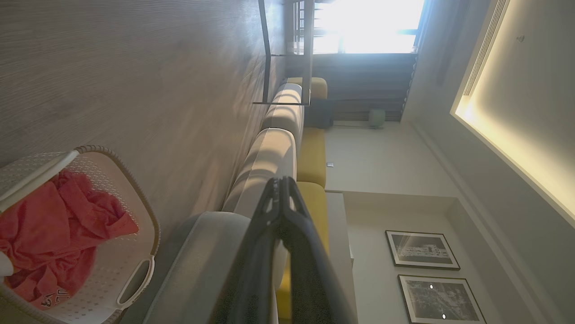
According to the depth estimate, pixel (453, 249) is 2.50 metres from the camera.
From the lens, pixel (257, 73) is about 1.90 metres away.
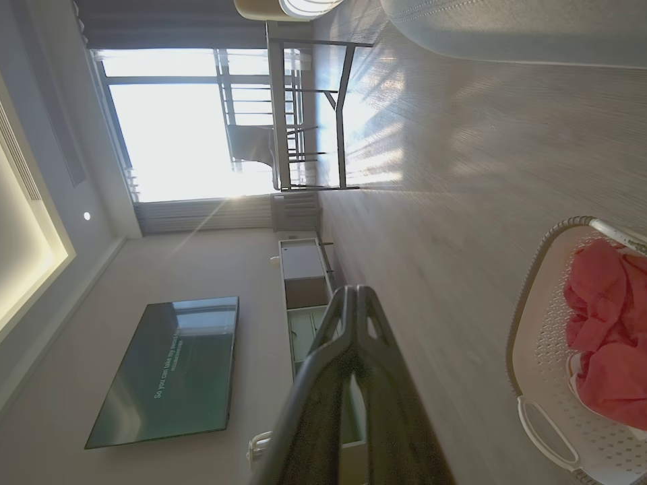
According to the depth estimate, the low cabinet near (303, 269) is 2.65 metres from the camera.
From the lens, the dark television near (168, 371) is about 2.45 metres away.
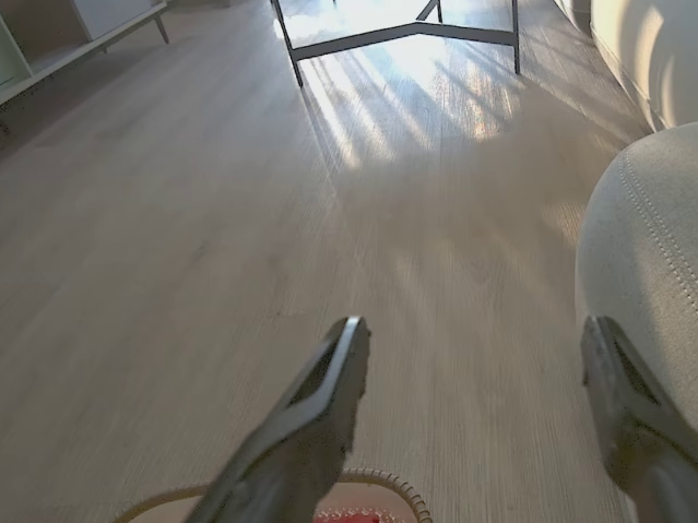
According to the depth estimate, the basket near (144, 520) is 0.50 metres from the camera.
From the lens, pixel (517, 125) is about 1.25 metres away.
